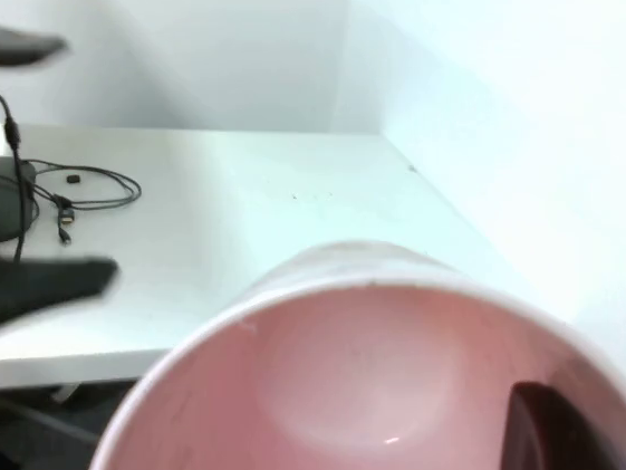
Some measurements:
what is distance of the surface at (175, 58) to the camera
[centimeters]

The photo places the surface at (175, 58) at a depth of 118.3 centimetres.

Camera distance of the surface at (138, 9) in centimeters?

From where the picture was taken, the surface at (138, 9) is about 112.9 centimetres away.

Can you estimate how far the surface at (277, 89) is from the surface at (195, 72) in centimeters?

Taking depth into account, the surface at (195, 72) and the surface at (277, 89) are 15.4 centimetres apart.

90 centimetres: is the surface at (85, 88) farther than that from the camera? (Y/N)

Y

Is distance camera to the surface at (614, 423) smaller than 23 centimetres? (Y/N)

Y

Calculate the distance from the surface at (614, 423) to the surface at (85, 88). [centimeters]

The surface at (85, 88) lies at a distance from the surface at (614, 423) of about 119.5 centimetres.

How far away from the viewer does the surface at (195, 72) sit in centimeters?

Measured from the camera, the surface at (195, 72) is 120.4 centimetres away.

